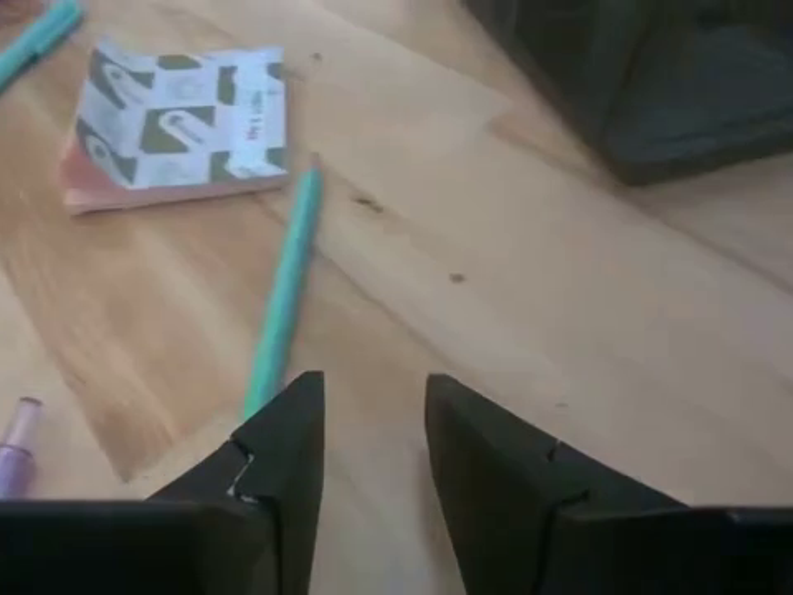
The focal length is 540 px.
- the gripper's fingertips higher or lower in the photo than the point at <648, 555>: higher
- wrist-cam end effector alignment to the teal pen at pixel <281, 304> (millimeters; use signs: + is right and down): -23, -3
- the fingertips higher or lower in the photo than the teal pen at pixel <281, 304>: lower
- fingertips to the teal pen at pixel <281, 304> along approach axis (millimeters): 43
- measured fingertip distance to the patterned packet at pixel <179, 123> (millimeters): 136
